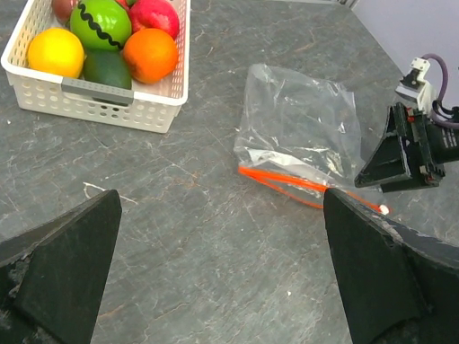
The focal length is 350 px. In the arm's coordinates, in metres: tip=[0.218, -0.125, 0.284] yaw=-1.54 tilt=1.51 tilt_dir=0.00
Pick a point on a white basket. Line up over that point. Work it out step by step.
White basket: at (149, 108)
Spot straight below the gripper: (134, 316)
Gap right in the picture ≈ -0.020 m, ignoring height (the point only appears right of the landing spot because of the viewpoint)
Gap up in the picture ≈ 0.230 m
Picture right, in the arm's axes = (cos(yaw), sin(yaw)) = (cos(-1.54), sin(-1.54)) = (0.031, -1.000)
Picture up, in the arm's axes = (-sin(yaw), cos(yaw)) = (1.000, 0.031)
Move = gap right × picture right + gap up × picture up = -0.020 × (0.031, -1.000) + 0.230 × (1.000, 0.031) = (0.229, 0.027) m
New position = tip + move = (0.218, -0.125) + (0.229, 0.027) = (0.447, -0.098) m
Length of the move = √(0.229² + 0.027²) = 0.231 m
Already lined up (within 0.02 m)? 0.231 ≥ 0.02, so no
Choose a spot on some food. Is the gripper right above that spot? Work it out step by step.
Food: at (151, 51)
Spot straight below the gripper: (134, 316)
Gap right in the picture ≈ -0.030 m, ignoring height (the point only appears right of the landing spot because of the viewpoint)
Gap up in the picture ≈ 0.320 m
Picture right, in the arm's axes = (cos(yaw), sin(yaw)) = (cos(-1.54), sin(-1.54)) = (0.031, -1.000)
Picture up, in the arm's axes = (-sin(yaw), cos(yaw)) = (1.000, 0.031)
Move = gap right × picture right + gap up × picture up = -0.030 × (0.031, -1.000) + 0.320 × (1.000, 0.031) = (0.319, 0.040) m
New position = tip + move = (0.218, -0.125) + (0.319, 0.040) = (0.537, -0.085) m
Length of the move = √(0.319² + 0.040²) = 0.321 m
Lined up (within 0.02 m)? 0.321 ≥ 0.02, so no
